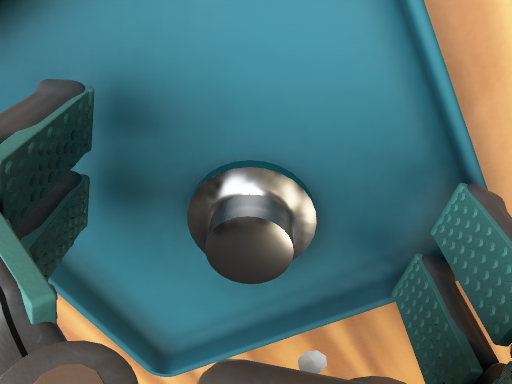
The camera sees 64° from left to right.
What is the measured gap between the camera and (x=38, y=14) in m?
0.12

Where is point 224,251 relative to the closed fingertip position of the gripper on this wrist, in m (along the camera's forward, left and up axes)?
(0.003, 0.013, -0.016)

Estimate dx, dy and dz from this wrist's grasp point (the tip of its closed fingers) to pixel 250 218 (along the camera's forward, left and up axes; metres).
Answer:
(-0.004, 0.004, -0.005)

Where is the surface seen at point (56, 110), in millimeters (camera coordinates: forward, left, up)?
(100, 48, 20)

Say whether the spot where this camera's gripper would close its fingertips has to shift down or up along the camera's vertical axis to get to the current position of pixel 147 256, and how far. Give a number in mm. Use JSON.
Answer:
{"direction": "down", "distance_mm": 23}

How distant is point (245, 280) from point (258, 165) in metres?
0.04

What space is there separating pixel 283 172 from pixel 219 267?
0.130 ft

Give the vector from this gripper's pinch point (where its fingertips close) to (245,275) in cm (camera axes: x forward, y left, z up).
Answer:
(0.8, 0.6, -2.5)

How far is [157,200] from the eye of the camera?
0.15m

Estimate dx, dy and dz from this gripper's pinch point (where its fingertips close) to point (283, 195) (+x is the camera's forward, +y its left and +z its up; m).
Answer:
(0.009, -0.007, 0.003)

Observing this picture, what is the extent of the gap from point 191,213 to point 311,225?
44 millimetres

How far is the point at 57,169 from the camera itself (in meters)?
0.11

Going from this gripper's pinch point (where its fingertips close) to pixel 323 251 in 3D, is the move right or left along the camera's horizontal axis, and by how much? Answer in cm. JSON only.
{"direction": "right", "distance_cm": 2.4}

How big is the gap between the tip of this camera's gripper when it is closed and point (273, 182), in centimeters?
1.0

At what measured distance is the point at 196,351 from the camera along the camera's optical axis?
0.19 m

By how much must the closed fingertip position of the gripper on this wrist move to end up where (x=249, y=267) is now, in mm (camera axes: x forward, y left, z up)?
(6, 5, -22)

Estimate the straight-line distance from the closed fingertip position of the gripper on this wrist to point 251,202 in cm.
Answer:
0.5

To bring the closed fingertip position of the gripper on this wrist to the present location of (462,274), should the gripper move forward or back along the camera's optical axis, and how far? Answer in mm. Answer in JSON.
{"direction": "back", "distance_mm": 18}

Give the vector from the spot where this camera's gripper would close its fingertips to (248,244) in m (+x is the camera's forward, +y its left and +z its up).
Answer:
(0.001, 0.005, -0.014)

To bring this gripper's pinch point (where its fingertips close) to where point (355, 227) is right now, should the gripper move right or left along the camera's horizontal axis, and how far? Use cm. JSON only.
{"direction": "right", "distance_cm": 3.6}
